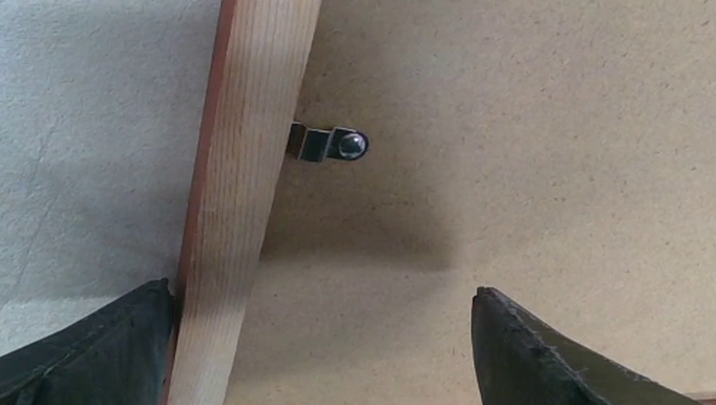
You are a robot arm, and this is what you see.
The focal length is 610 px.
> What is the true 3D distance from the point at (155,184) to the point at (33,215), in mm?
They're about 27mm apart.
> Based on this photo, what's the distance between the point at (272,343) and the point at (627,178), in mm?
Roughly 109mm in a straight line.
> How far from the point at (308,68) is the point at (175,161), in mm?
Looks like 36mm.
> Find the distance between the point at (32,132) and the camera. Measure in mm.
The camera is 122mm from the point at (32,132).
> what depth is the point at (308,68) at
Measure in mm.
About 127mm from the camera.
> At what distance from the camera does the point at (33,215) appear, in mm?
About 132mm.
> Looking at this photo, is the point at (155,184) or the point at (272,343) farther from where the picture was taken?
The point at (272,343), I'd say.
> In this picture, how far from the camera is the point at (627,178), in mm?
It's 170mm away.
